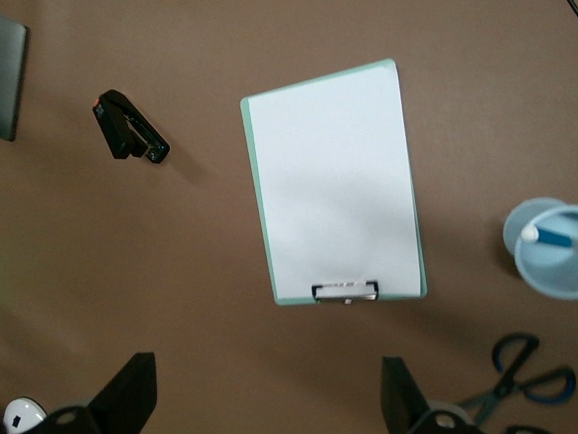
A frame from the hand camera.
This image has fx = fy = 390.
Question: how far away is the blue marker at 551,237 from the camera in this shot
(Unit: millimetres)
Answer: 426 millimetres.

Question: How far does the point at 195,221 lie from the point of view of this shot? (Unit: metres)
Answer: 0.618 metres.

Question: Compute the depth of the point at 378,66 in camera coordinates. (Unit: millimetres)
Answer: 487 millimetres.

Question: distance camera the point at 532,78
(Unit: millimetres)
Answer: 428 millimetres.

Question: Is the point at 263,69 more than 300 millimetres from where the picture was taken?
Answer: Yep.

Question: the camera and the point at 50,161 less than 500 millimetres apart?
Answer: Nope.

